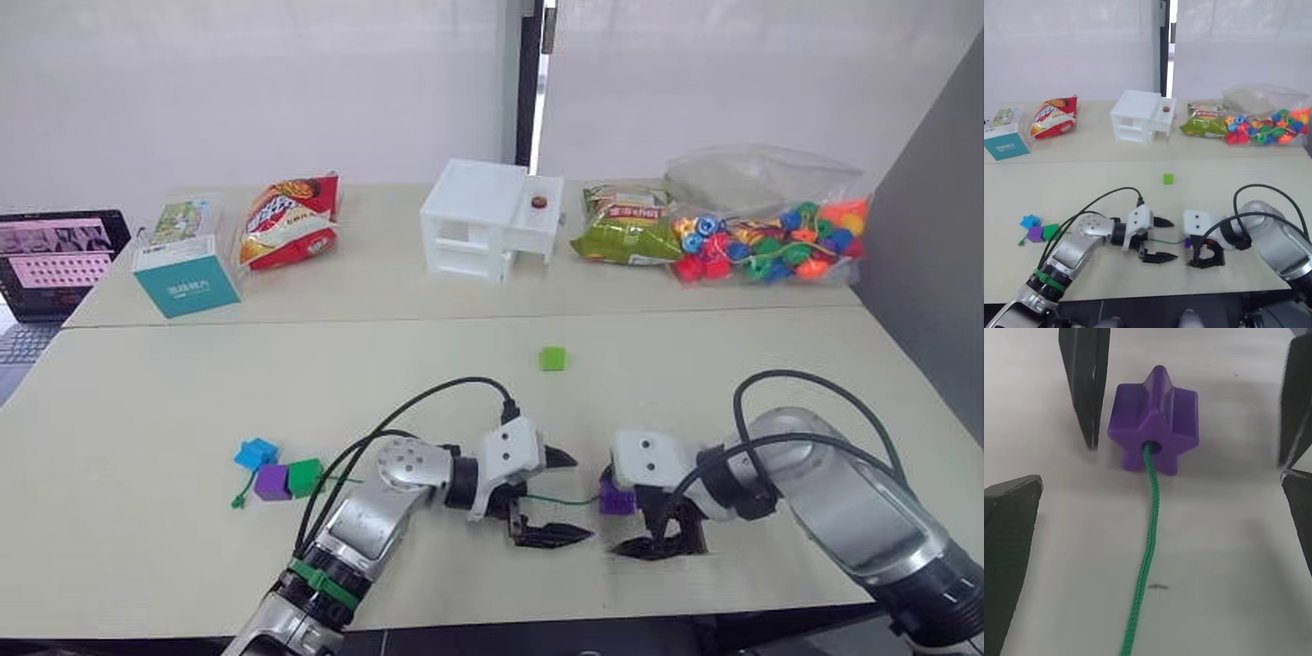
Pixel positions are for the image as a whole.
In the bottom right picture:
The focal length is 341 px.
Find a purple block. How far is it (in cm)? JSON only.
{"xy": [1153, 430], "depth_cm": 11.4}
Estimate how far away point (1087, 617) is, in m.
0.10
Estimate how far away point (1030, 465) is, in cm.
13.1
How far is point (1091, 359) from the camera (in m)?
0.12
